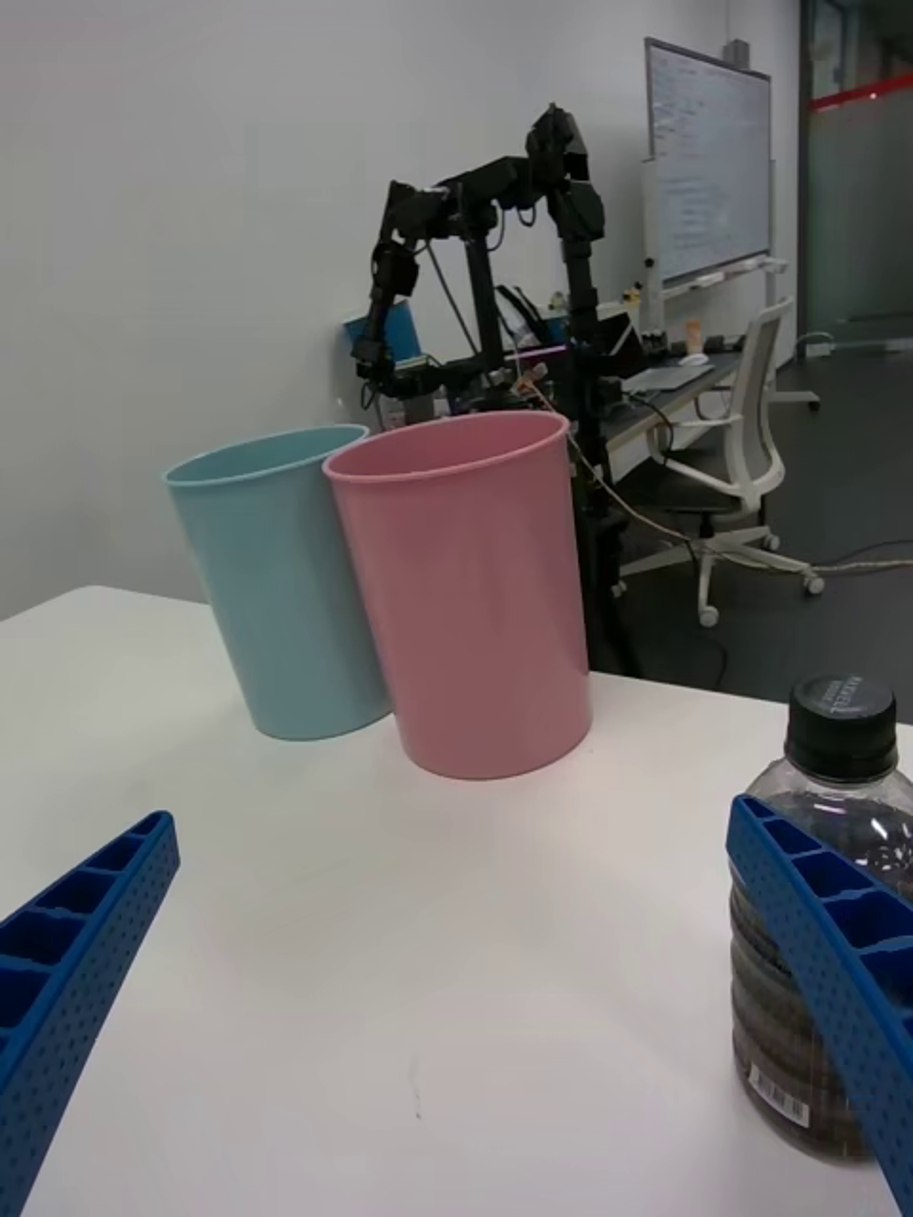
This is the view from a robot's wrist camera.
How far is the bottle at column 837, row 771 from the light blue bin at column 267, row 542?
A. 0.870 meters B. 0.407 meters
B. 0.407 meters
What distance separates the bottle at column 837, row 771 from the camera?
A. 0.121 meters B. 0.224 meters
B. 0.224 meters
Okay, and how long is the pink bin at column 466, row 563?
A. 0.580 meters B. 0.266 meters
B. 0.266 meters
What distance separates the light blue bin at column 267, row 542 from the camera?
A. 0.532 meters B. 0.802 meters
A. 0.532 meters
